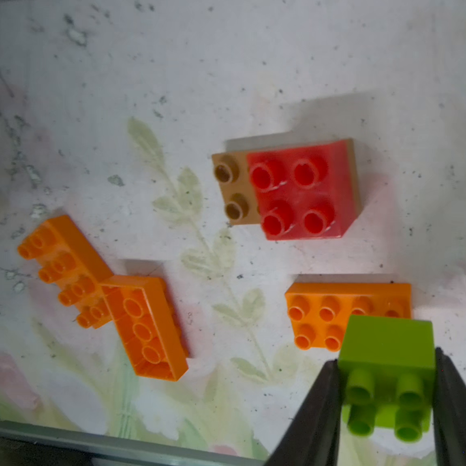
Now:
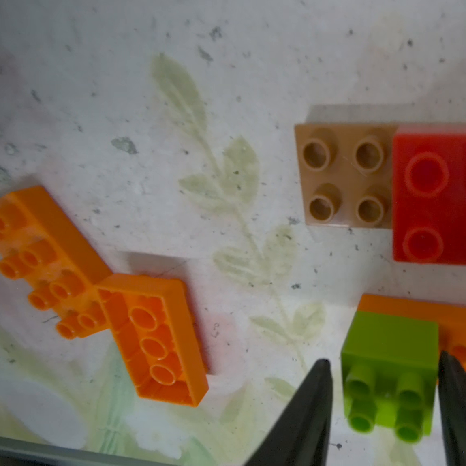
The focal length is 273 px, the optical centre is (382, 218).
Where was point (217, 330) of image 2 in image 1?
[191, 318]
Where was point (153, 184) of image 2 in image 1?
[136, 207]
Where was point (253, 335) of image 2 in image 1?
[216, 321]
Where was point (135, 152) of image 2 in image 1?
[122, 184]
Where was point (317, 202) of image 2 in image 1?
[230, 206]
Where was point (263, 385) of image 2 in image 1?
[230, 365]
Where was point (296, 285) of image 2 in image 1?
[239, 276]
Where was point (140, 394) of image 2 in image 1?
[137, 372]
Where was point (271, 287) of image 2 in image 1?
[223, 279]
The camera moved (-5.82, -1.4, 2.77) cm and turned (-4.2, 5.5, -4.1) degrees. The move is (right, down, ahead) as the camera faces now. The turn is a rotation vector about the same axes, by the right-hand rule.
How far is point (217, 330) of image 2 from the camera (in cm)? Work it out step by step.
In image 1: (191, 318)
Lens distortion: small, but non-square pixels can throw off triangulation
Estimated depth: about 13.3 cm
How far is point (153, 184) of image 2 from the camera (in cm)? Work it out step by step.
In image 1: (136, 207)
Lens distortion: small
With the camera's turn undone = (136, 207) rotated by (4.2, -5.5, 4.1) degrees = (84, 164)
Disparity in x = 84 - 153 = -69 px
Pixels from centre = 84 - 382 = -298 px
Depth = (focal length * move right - pixels from centre * move ahead) / disparity = (273 * (-5.82) - (-298) * 2.77) / (-69) = (-1588.86 - (-825.46)) / (-69) = -763.4 / (-69) = 11.1 cm
